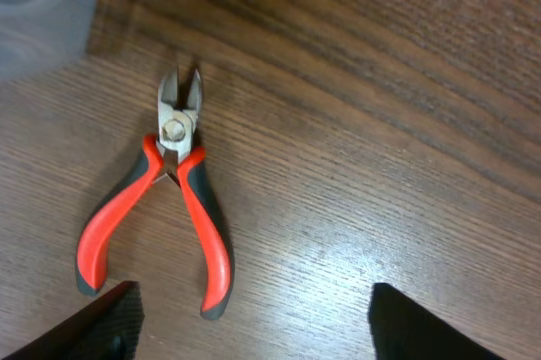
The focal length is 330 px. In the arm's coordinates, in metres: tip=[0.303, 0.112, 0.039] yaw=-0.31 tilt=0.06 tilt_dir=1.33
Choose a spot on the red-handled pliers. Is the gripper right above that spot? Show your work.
Red-handled pliers: at (177, 119)
Going straight down, the gripper lands at: (252, 217)
Offset right in the image ~ -0.027 m
Offset up in the image ~ 0.045 m
Image right, in the arm's axes = (cos(yaw), sin(yaw)) = (cos(-0.31), sin(-0.31)) = (0.952, -0.305)
Image up, in the arm's axes = (-sin(yaw), cos(yaw)) = (0.305, 0.952)
Move = offset right * image right + offset up * image up = -0.027 * (0.952, -0.305) + 0.045 * (0.305, 0.952) = (-0.012, 0.051) m
Goal = tip + move = (0.303, 0.112) + (-0.012, 0.051) = (0.291, 0.163) m
Length of the move = sqrt((-0.012)**2 + 0.051**2) = 0.052 m
Lined up (within 0.02 m)? 0.052 >= 0.02, so no
